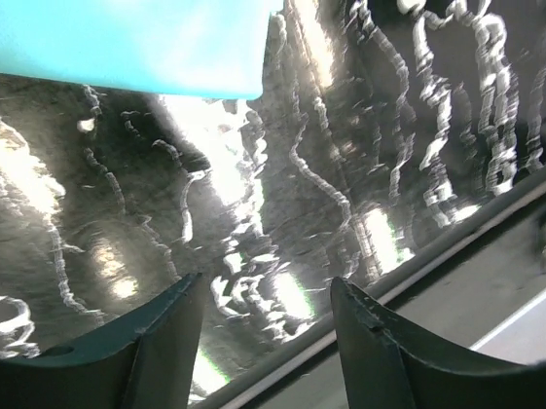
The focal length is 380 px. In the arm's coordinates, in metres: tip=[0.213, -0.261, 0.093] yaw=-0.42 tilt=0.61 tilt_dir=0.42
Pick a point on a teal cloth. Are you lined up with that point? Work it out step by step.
Teal cloth: at (199, 48)
Spot straight below the gripper: (208, 216)
Gap right in the picture ≈ -0.006 m
Gap up in the picture ≈ 0.087 m
Picture right, in the arm's axes = (cos(yaw), sin(yaw)) = (cos(-0.42), sin(-0.42)) = (0.913, -0.408)
Picture up, in the arm's axes = (-sin(yaw), cos(yaw)) = (0.408, 0.913)
Move = gap right · picture right + gap up · picture up = -0.006 · (0.913, -0.408) + 0.087 · (0.408, 0.913) = (0.030, 0.082) m
Target = tip + move = (0.213, -0.261) + (0.030, 0.082) = (0.243, -0.179) m
Distance to move = √(0.030² + 0.082²) = 0.087 m
Lined up (within 0.02 m)? 0.087 ≥ 0.02, so no
